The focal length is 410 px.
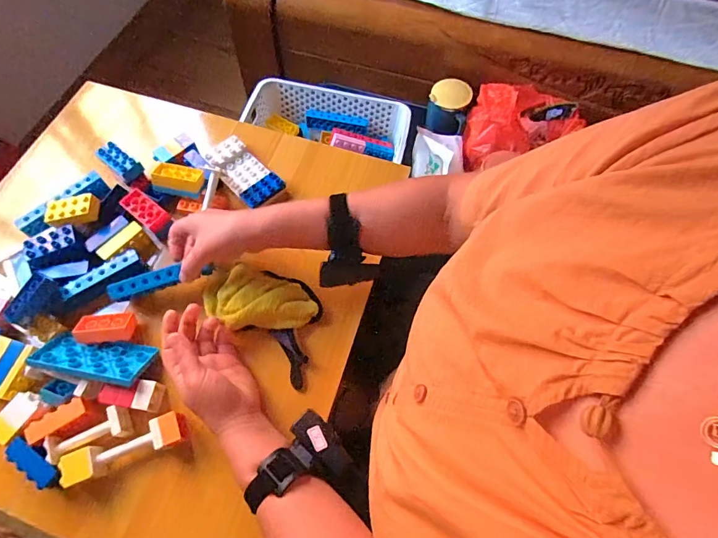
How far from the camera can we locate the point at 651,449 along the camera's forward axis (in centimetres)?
17.5

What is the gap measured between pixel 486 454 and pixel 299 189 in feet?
1.534

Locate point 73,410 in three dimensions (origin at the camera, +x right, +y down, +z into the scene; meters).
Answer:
(-0.330, 0.163, 0.449)

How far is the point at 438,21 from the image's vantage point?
2.712 feet

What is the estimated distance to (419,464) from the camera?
25.3cm

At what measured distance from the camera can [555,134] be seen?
0.833 m

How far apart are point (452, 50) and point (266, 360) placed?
2.381ft

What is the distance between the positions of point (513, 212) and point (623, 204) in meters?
0.079

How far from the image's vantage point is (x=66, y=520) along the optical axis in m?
0.412

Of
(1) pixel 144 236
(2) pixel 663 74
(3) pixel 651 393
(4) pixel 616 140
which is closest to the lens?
(3) pixel 651 393

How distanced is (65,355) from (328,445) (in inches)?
13.00

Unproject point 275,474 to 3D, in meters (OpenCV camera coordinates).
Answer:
(-0.083, 0.199, 0.392)

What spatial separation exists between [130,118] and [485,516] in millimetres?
1511

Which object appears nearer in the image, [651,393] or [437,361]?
[651,393]

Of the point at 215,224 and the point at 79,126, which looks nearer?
the point at 215,224

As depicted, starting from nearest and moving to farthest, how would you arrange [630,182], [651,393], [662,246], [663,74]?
[651,393], [662,246], [630,182], [663,74]

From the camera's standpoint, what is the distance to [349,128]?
852 millimetres

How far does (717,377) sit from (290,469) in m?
0.346

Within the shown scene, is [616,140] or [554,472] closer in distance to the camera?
[554,472]

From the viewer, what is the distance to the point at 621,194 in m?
0.230

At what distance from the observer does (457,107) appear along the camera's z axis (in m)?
0.838

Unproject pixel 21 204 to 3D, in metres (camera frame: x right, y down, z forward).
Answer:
(-1.124, -0.215, 1.285)

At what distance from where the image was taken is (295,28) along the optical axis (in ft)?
2.910
